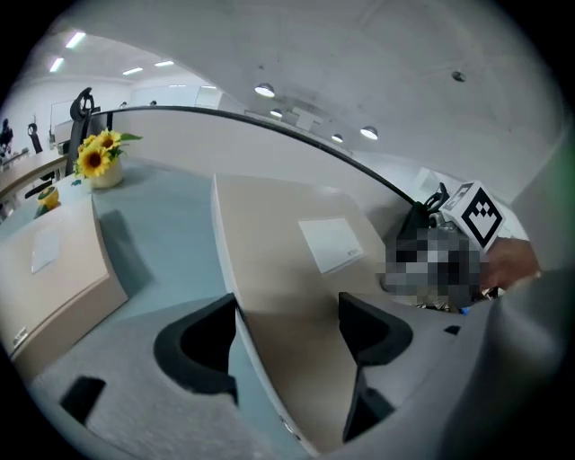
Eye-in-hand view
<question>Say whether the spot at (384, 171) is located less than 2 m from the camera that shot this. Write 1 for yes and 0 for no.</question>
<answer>0</answer>
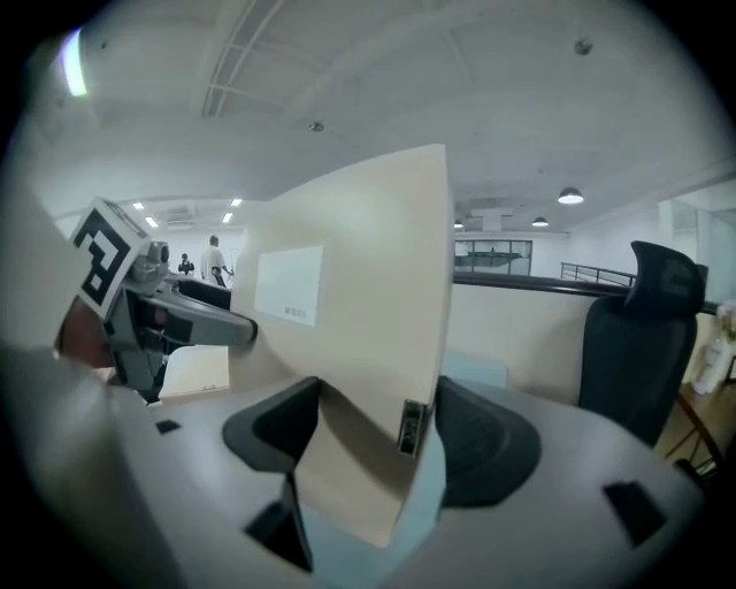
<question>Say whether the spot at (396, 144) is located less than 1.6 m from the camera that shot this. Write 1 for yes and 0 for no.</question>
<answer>0</answer>
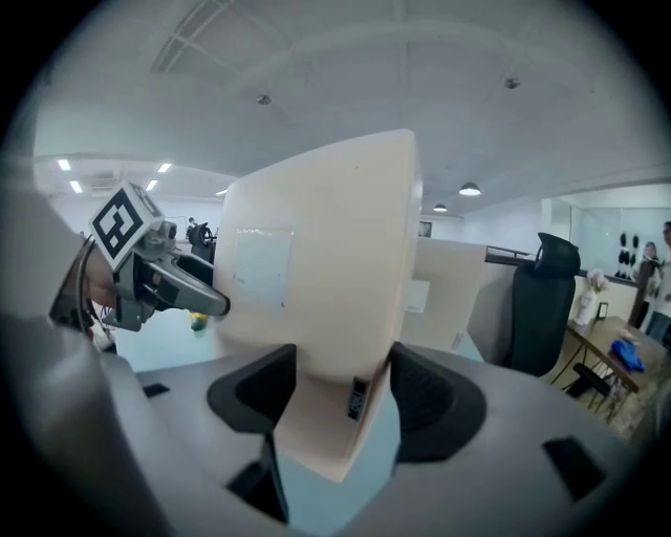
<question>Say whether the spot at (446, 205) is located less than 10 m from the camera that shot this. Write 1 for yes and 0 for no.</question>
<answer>1</answer>
